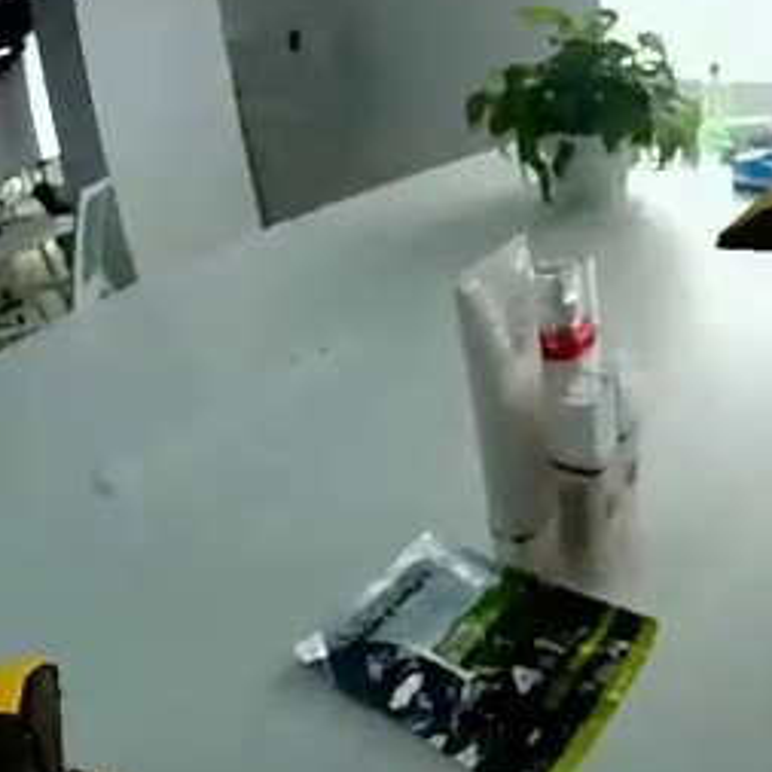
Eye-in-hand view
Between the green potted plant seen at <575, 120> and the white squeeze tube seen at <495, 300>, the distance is 0.789 m.
